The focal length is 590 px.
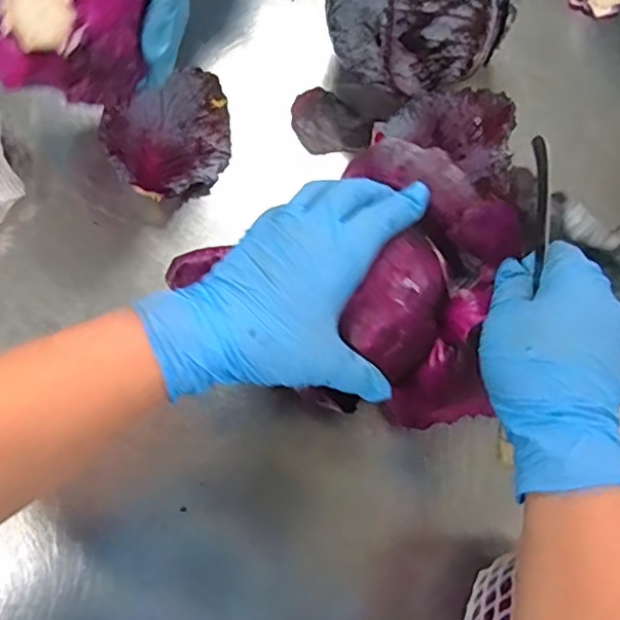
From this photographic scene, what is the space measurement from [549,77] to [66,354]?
0.496m

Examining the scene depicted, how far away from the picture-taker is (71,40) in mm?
355

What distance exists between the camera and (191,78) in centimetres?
49.2

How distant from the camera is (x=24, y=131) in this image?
517mm

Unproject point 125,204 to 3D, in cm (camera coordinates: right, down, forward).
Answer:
(-15.3, -8.8, 49.2)

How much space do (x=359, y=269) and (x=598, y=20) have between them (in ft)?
1.366

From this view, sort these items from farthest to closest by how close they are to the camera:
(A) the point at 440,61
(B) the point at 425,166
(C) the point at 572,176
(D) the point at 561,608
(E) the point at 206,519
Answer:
(E) the point at 206,519, (C) the point at 572,176, (A) the point at 440,61, (B) the point at 425,166, (D) the point at 561,608

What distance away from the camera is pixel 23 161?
1.723 feet

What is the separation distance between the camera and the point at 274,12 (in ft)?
2.423

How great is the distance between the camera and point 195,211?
505 millimetres

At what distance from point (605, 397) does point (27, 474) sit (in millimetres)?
300

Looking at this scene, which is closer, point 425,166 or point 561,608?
point 561,608

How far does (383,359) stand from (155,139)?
0.928 ft

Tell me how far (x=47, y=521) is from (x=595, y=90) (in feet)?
1.941

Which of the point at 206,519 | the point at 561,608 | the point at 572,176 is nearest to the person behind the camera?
the point at 561,608

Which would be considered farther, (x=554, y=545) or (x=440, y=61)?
(x=440, y=61)

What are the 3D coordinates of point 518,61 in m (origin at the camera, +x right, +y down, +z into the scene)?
(0.191, -0.228, 0.564)

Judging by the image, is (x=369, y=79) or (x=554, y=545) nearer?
(x=554, y=545)

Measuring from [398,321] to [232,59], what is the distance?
522 mm

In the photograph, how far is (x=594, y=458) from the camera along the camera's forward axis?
29.1cm

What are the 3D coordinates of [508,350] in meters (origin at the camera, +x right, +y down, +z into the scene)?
(0.108, 0.022, 0.330)

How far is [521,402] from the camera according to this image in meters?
0.315

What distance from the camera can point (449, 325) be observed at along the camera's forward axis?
38.0cm
